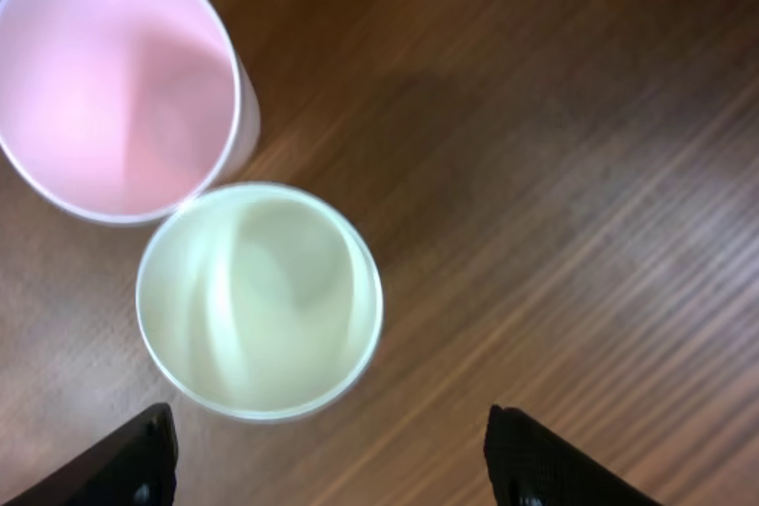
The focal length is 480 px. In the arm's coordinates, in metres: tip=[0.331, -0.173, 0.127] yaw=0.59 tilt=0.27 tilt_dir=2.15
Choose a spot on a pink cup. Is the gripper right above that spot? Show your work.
Pink cup: pixel (121, 107)
Going straight down, the gripper lands at: (343, 279)
Error right in the image ≈ -0.096 m
Error up in the image ≈ 0.078 m
Image right, in the arm's axes = (cos(yaw), sin(yaw)) = (cos(0.59), sin(0.59)) = (0.831, 0.556)
Image up, in the arm's axes = (-sin(yaw), cos(yaw)) = (-0.556, 0.831)
Move = error right × image right + error up × image up = -0.096 × (0.831, 0.556) + 0.078 × (-0.556, 0.831) = (-0.123, 0.011) m
Target = tip + move = (0.331, -0.173) + (-0.123, 0.011) = (0.208, -0.162) m
Distance to move = √((-0.123)² + 0.011²) = 0.123 m
Lined up (within 0.02 m)? 0.123 ≥ 0.02, so no
